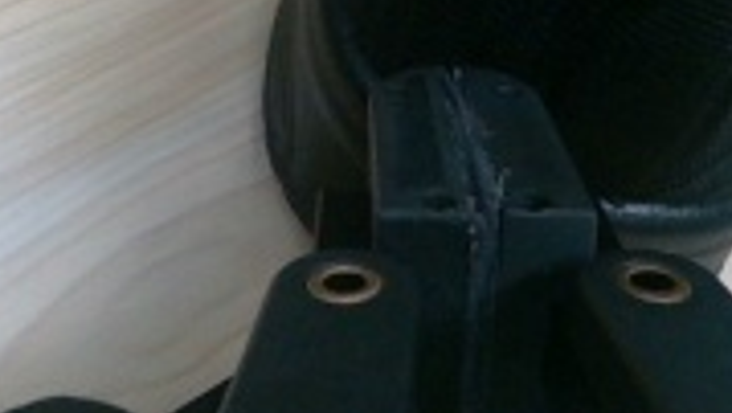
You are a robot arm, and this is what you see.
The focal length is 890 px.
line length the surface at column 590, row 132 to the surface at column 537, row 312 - 3 cm
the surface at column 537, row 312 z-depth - 8 cm
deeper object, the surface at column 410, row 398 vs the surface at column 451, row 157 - the surface at column 451, row 157
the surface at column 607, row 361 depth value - 7 cm
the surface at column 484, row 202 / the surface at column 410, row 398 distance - 2 cm
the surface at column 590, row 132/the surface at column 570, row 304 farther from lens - the surface at column 590, row 132
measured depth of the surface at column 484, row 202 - 8 cm
